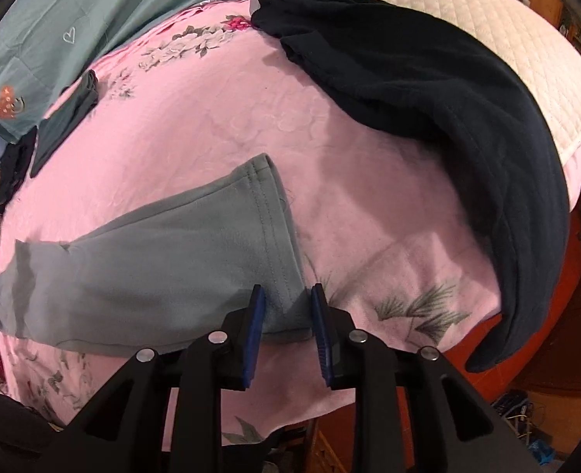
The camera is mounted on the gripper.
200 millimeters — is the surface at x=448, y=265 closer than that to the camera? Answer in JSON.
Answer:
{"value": true}
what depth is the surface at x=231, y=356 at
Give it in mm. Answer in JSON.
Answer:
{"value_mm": 73}
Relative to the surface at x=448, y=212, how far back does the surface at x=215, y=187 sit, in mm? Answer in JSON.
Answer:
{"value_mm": 33}
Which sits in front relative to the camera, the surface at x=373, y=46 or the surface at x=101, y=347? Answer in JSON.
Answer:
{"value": "surface at x=101, y=347"}
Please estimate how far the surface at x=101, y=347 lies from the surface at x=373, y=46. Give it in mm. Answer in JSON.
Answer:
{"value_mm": 390}
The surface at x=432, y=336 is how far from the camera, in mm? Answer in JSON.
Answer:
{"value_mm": 96}
